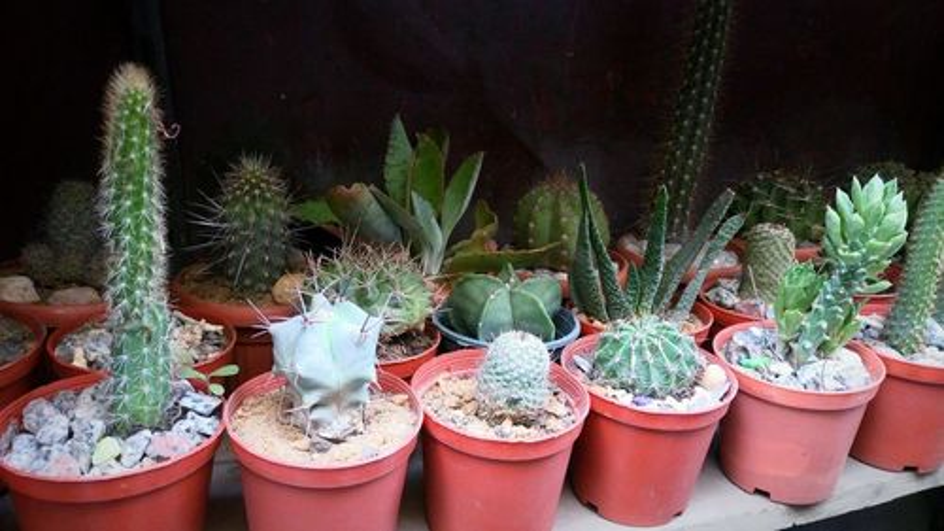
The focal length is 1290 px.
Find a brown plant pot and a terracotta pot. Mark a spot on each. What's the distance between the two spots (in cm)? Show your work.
Brown plant pot: at (640, 454), depth ≈ 63.3 cm
Terracotta pot: at (82, 371), depth ≈ 61.8 cm
Difference across the image ≈ 27.2 cm
Depth difference = 63.3 − 61.8 = 1.5 cm
Straight-line distance = √(difference across the image² + depth difference²) = √(27.2² + 1.5²) = 27.2 cm
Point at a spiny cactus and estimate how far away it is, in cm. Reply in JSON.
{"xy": [136, 246], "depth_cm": 55.7}
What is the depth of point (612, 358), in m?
0.65
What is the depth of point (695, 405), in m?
0.64
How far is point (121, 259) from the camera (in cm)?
56.0
